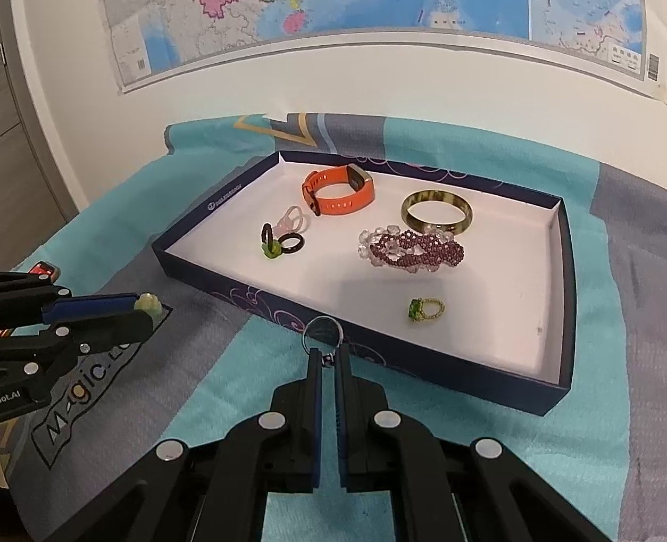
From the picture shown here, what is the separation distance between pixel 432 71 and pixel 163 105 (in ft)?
1.671

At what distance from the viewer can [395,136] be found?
349 millimetres

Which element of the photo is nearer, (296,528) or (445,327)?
(296,528)

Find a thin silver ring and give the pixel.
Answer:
[322, 331]

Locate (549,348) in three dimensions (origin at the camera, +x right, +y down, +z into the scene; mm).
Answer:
(129, 45, 160)

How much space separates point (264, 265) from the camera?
246mm

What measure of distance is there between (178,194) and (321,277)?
25.2cm

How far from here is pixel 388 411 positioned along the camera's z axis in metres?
0.079

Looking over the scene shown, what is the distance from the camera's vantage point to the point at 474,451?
63 millimetres

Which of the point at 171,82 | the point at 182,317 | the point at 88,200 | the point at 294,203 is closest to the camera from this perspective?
the point at 182,317

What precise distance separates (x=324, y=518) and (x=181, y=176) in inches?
17.52

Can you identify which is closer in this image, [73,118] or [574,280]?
[574,280]

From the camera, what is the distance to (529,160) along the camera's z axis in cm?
28.6

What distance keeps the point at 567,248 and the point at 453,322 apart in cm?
10.3

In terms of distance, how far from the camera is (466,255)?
22.8 centimetres

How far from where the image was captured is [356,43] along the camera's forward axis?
1.026 ft

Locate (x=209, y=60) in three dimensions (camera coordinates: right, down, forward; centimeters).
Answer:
(-19.2, -33.4, 41.2)

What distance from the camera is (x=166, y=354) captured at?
0.194m
